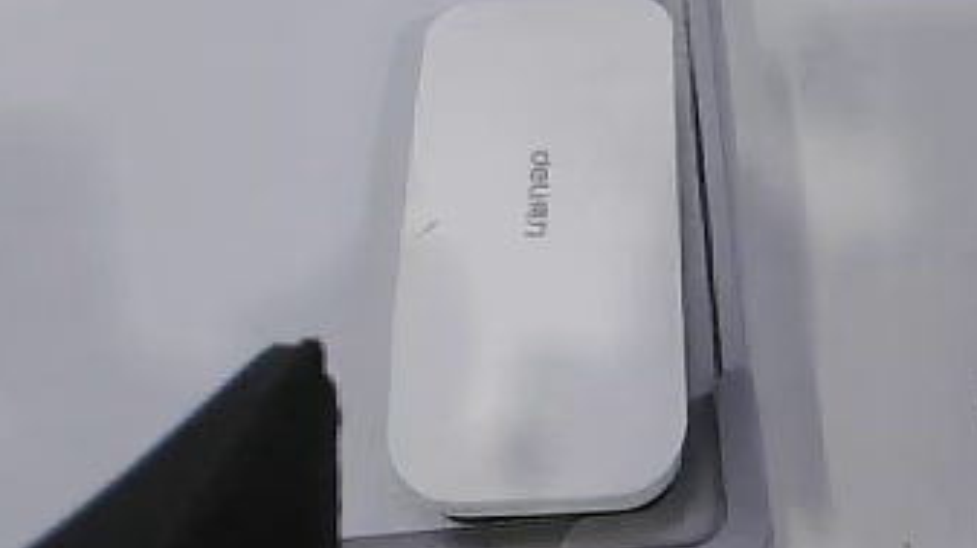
For the blackboard at (88, 242), what's the left/right correction for the gripper in m? Leave out the unit. Use signs: + is right. -0.14
tcp to the blackboard at (88, 242) along the approach axis, how far
In m, please. Leave out the unit. 0.21
